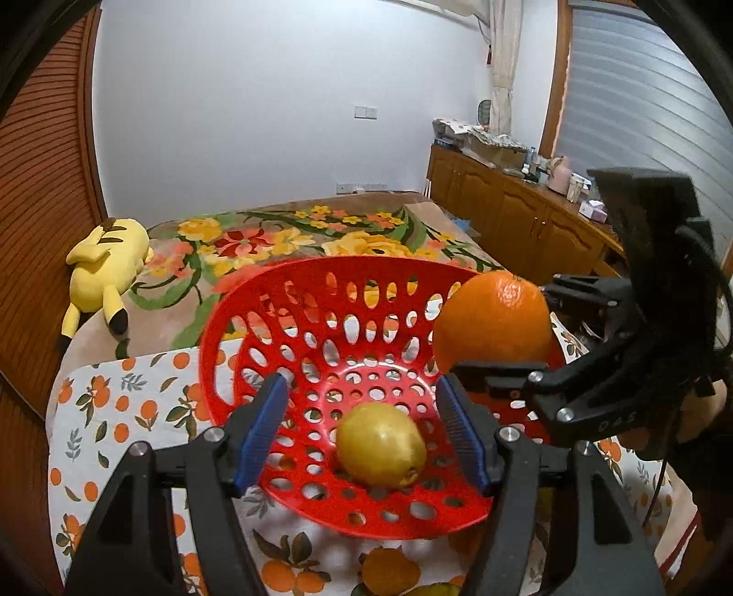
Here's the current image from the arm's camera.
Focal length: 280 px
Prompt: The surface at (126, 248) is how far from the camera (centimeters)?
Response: Its depth is about 62.6 cm.

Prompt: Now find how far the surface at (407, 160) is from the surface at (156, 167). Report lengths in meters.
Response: It comes to 1.868 m.

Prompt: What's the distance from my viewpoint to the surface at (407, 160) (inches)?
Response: Maybe 78.9 in.

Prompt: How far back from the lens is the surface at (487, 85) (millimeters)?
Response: Maybe 1675 mm.

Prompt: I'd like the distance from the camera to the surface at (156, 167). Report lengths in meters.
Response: I'd say 1.324 m.

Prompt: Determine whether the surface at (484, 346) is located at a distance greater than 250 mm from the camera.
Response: no

